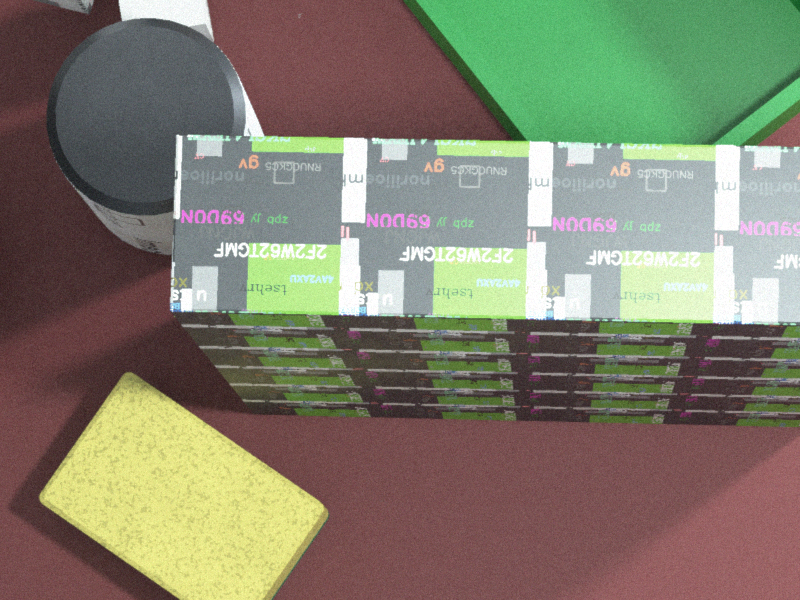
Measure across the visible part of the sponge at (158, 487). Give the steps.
Physical span ~ 9.6 cm
Endpoints: (82, 434), (288, 576)
Apparent span = sqrt((288 - 82)**2 + (576 - 434)**2) = 250 px
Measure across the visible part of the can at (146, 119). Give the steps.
Physical span ~ 7.4 cm
Endpoints: (85, 200), (208, 40)
Apparent span = sqrt((208 - 85)**2 + (200 - 40)**2) = 202 px
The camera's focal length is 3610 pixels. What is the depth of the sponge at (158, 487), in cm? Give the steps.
Distance from the camera = focal length * physical span / apparent span = 3610 * 9.6 / 250 = 138.6 cm
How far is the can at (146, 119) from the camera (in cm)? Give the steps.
Distance from the camera = focal length * physical span / apparent span = 3610 * 7.4 / 202 = 132.2 cm
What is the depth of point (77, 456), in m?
1.385
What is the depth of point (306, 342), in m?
1.180
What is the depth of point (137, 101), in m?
1.330
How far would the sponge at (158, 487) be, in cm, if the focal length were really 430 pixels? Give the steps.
Distance from the camera = focal length * physical span / apparent span = 430 * 9.6 / 250 = 16.5 cm
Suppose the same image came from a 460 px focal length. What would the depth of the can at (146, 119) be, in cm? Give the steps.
Distance from the camera = focal length * physical span / apparent span = 460 * 7.4 / 202 = 16.9 cm
